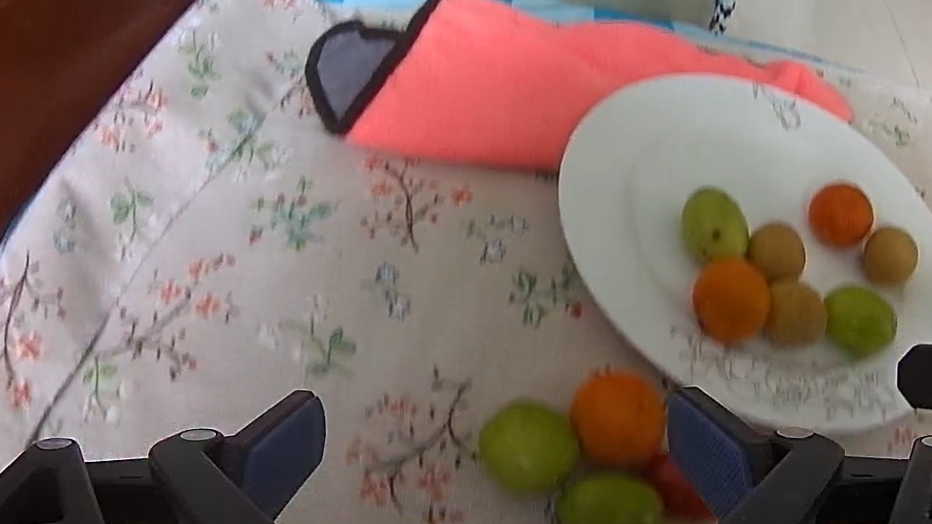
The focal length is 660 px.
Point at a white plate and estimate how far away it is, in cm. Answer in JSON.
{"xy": [667, 138], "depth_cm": 32.3}
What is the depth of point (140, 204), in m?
0.275
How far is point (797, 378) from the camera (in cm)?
24.0
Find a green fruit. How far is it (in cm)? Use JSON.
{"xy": [529, 447], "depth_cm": 20.3}
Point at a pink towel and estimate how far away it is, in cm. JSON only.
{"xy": [489, 85], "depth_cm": 31.8}
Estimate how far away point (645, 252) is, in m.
0.275
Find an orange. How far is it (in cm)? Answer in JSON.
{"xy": [618, 410], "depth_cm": 21.1}
